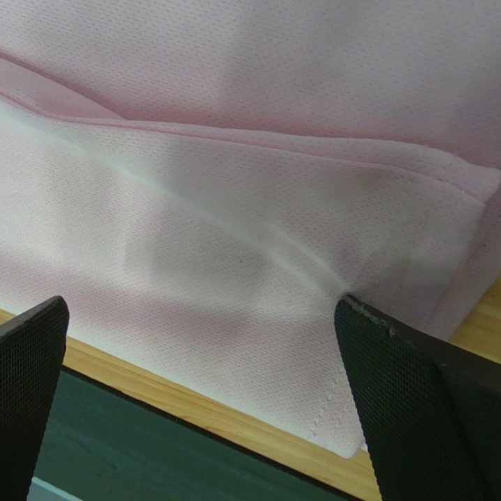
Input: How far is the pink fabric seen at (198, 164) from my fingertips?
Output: around 0.045 metres
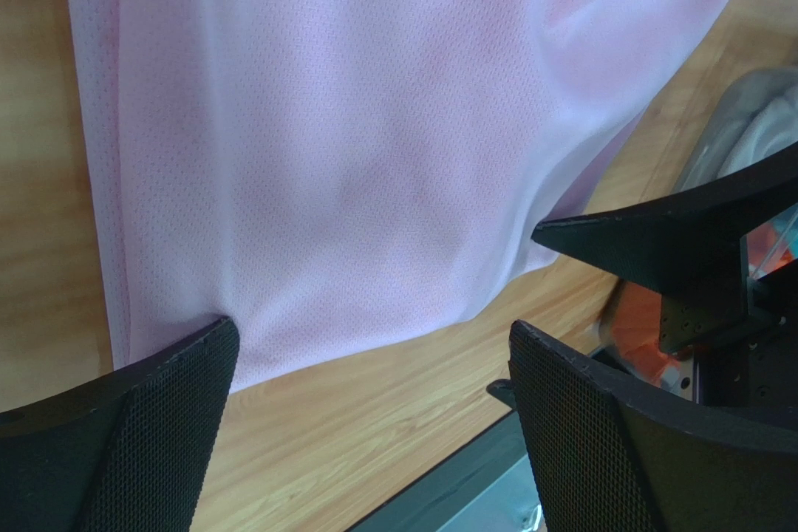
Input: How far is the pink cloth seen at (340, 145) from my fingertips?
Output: around 0.057 metres
